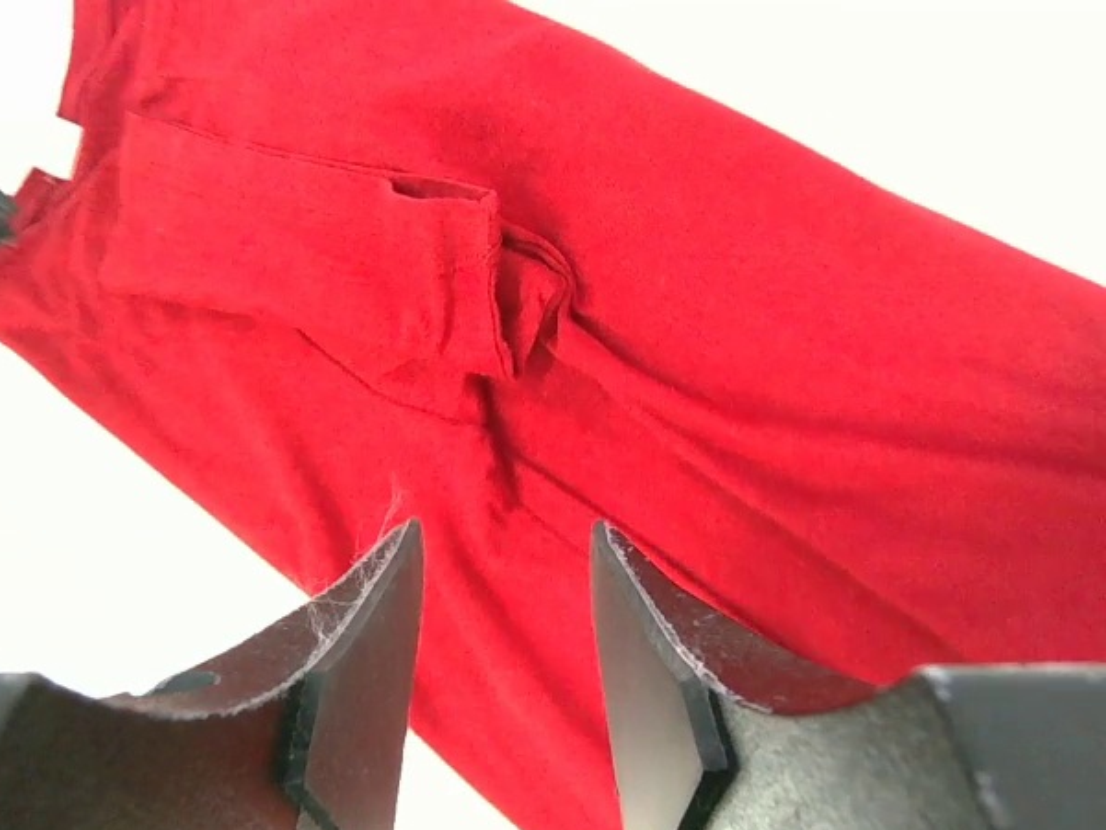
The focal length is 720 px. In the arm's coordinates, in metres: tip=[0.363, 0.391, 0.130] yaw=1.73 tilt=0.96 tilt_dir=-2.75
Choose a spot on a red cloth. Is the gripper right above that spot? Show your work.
Red cloth: at (372, 262)
Going straight down, the gripper lands at: (607, 518)
Gap right in the picture ~ -0.081 m
Gap up in the picture ~ 0.095 m
Picture right, in the arm's axes = (cos(yaw), sin(yaw)) = (cos(1.73), sin(1.73)) = (-0.159, 0.987)
Picture up, in the arm's axes = (-sin(yaw), cos(yaw)) = (-0.987, -0.159)
Move = gap right * picture right + gap up * picture up = -0.081 * (-0.159, 0.987) + 0.095 * (-0.987, -0.159) = (-0.081, -0.095) m
Goal = tip + move = (0.363, 0.391) + (-0.081, -0.095) = (0.282, 0.296) m
Distance to move = sqrt((-0.081)**2 + (-0.095)**2) = 0.125 m
Lined up (within 0.02 m)? 0.125 >= 0.02, so no
